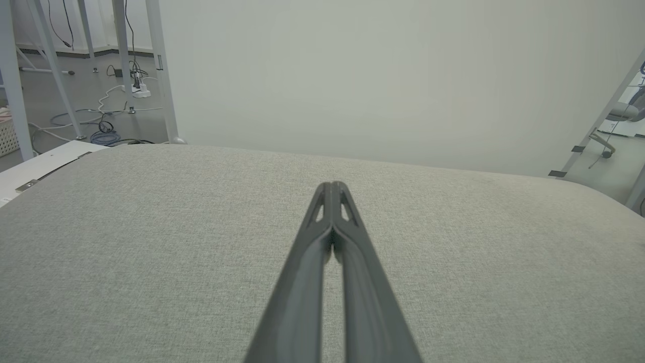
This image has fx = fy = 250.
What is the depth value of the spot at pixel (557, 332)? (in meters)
0.215 meters
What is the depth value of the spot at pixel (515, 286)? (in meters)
0.251 meters
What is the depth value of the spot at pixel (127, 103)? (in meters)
1.508 meters
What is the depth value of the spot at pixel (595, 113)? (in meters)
0.659 meters
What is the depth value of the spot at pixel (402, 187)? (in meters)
0.389 meters
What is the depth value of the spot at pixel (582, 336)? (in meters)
0.213 meters
